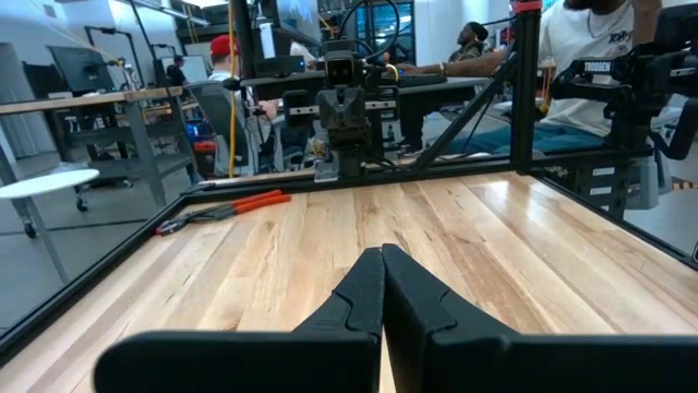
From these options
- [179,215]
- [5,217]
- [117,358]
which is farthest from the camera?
[5,217]

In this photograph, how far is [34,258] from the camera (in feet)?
7.525

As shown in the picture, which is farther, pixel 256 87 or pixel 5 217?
pixel 5 217

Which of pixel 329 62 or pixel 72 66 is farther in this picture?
pixel 72 66

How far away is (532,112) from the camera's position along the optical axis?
73.7cm

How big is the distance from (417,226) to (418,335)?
1.684ft

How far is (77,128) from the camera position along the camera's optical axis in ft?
10.298

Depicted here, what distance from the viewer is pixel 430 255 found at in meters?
0.482

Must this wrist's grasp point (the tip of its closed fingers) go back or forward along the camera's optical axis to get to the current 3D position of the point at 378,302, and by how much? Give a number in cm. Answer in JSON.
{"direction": "back", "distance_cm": 4.2}

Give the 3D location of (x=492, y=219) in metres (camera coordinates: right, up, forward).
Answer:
(0.225, -0.032, 0.564)

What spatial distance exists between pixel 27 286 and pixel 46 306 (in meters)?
2.150

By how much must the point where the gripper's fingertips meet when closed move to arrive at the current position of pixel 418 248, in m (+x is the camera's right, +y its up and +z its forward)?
(0.084, -0.050, 0.395)

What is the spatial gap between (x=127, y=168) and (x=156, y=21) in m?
2.356

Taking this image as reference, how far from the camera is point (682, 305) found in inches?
13.80

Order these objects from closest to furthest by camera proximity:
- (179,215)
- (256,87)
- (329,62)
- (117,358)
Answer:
(117,358)
(329,62)
(179,215)
(256,87)

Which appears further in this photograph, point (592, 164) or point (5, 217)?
point (5, 217)

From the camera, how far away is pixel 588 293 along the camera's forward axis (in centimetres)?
37.9

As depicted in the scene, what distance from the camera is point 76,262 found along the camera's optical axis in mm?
2144

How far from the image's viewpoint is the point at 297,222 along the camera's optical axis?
25.04 inches

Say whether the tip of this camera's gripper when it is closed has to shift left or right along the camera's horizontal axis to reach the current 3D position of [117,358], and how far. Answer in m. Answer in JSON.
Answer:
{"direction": "left", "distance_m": 0.033}

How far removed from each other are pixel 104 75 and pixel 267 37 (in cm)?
314.4

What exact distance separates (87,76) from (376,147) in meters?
3.662

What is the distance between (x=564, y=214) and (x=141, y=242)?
27.89 inches

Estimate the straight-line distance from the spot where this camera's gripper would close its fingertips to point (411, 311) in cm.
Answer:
4.0

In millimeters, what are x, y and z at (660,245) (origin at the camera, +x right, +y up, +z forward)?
(392, -57, 445)

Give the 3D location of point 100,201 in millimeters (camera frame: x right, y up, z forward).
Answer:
(-2283, -13, 3184)

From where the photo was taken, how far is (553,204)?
59.2 centimetres
